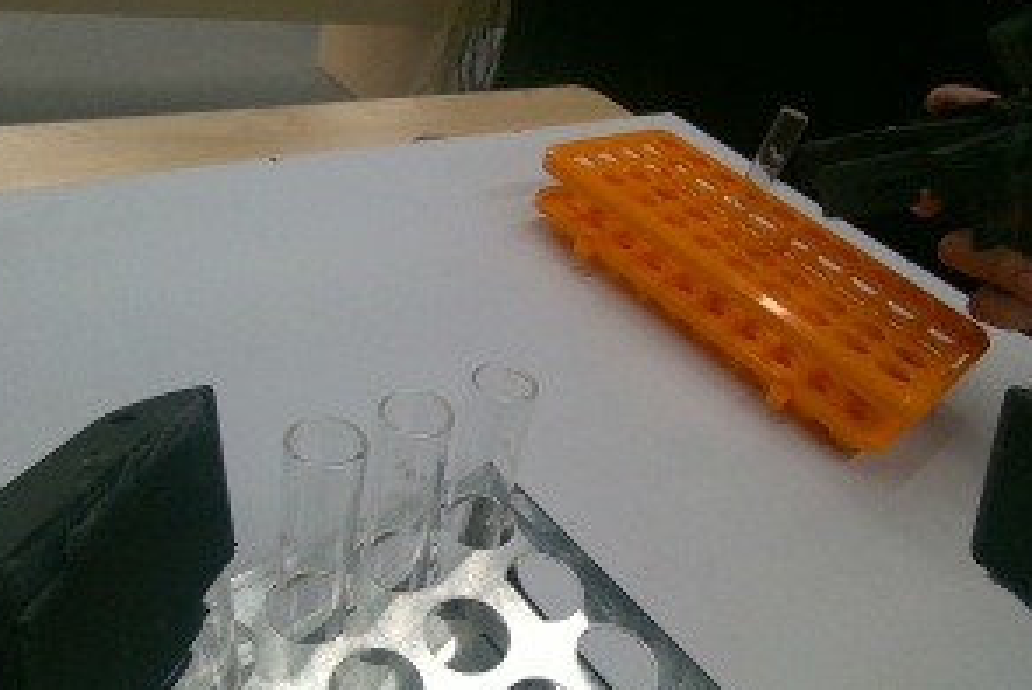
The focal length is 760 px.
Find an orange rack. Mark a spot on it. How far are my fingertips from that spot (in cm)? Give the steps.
Where the fingertips would meet: at (588, 413), depth ≈ 11.2 cm
Orange rack: at (851, 348), depth ≈ 36.9 cm
Ahead = object depth - fingertip depth = 36.9 - 11.2 = 25.7 cm
Right of the fingertips ≈ 15.1 cm
Down from the fingertips ≈ -2.7 cm
Total distance = √(ahead² + right² + down²) = √(25.7² + 15.1² + (-2.7)²) = 29.9 cm
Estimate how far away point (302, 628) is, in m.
0.152
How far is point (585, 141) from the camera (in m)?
0.457
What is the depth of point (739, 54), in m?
1.274
